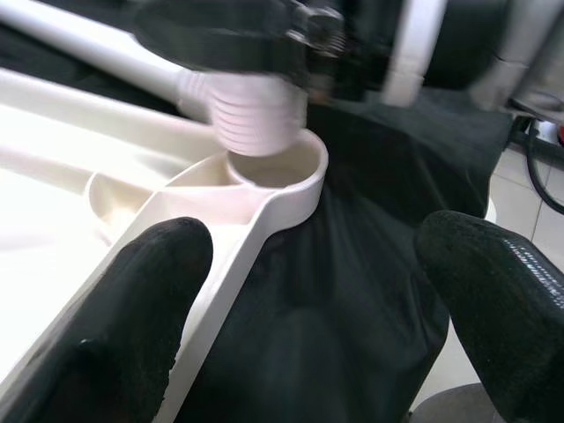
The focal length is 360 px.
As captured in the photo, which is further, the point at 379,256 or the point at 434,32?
the point at 379,256

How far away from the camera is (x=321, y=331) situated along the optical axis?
17.1cm

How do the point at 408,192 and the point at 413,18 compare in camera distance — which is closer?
the point at 413,18

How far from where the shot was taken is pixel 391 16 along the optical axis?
10.8cm

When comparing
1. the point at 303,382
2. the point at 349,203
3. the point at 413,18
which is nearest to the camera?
the point at 413,18

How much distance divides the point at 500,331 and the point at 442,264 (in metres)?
0.02

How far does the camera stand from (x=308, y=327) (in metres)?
0.17

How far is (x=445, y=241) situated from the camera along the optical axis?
0.284ft

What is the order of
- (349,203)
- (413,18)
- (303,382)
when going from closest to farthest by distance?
1. (413,18)
2. (303,382)
3. (349,203)

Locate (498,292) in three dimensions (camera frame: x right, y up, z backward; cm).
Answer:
(4.2, -1.6, -6.8)

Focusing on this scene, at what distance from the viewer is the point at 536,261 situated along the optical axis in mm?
67

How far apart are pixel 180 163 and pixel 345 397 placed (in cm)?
14.4

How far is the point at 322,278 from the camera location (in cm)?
18.9

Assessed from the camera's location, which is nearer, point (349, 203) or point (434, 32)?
point (434, 32)

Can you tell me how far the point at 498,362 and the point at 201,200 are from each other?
0.13 meters

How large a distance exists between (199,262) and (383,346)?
0.12m

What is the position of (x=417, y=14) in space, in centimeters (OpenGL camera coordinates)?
(4.0, 5.9, -10.5)

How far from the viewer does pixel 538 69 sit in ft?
0.38

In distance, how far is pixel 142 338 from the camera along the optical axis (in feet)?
0.21

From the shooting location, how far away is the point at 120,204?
0.18m

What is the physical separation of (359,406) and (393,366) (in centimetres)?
2.5

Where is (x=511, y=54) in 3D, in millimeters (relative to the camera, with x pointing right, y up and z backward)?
(73, 50, -113)

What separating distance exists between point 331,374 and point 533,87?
13.8 cm
